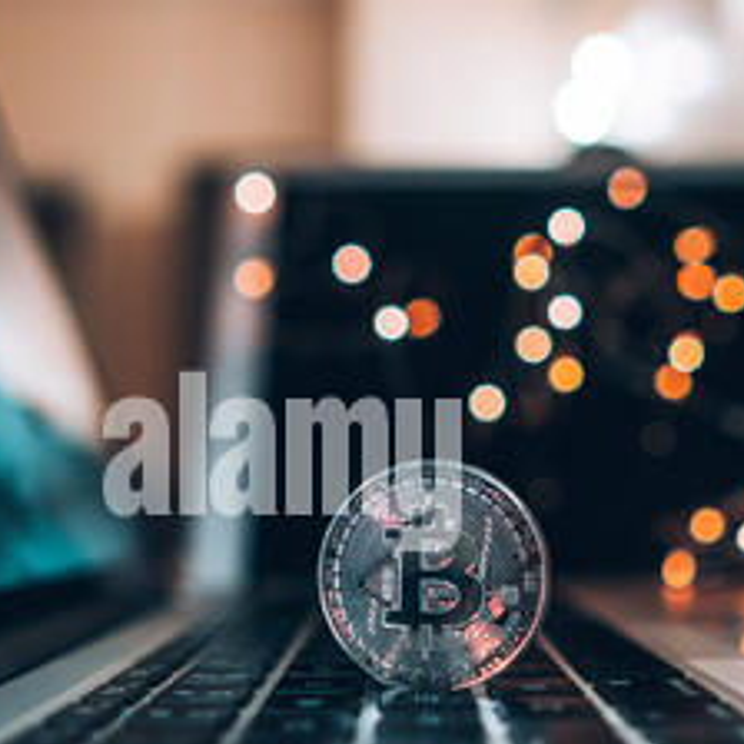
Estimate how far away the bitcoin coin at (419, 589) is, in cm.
23.3
